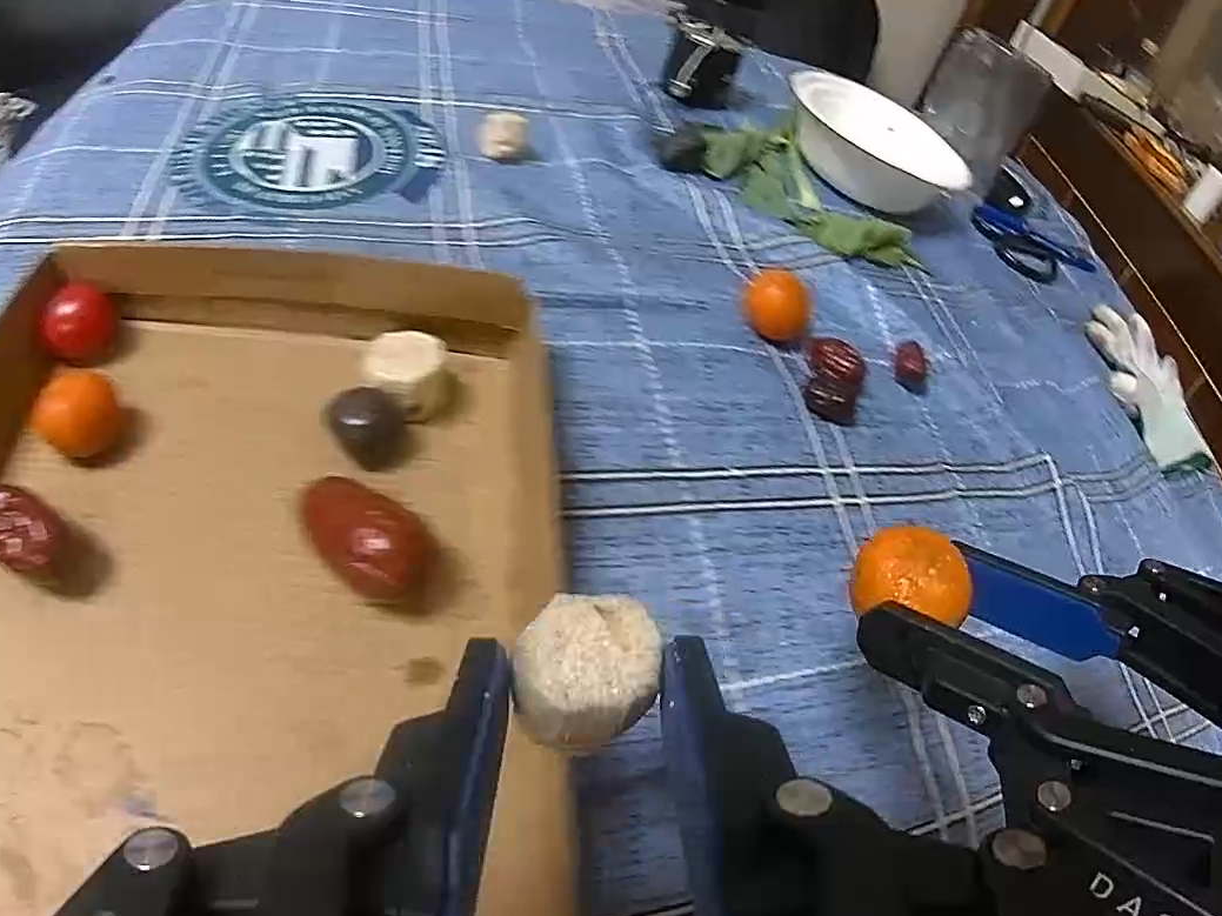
If someone looked at this image through the back of the sheet, on which side of the red tomato at x=78, y=316 would they see the dark fruit at x=366, y=422, left or right?
Left.

If a spotlight crossed the photo starting at the left edge, would it light the red tomato at x=78, y=316 before or after lighting the centre?
Before.

To retreat from the dark fruit at x=366, y=422, should a gripper at the image's centre head left or right in the picture?
Right.

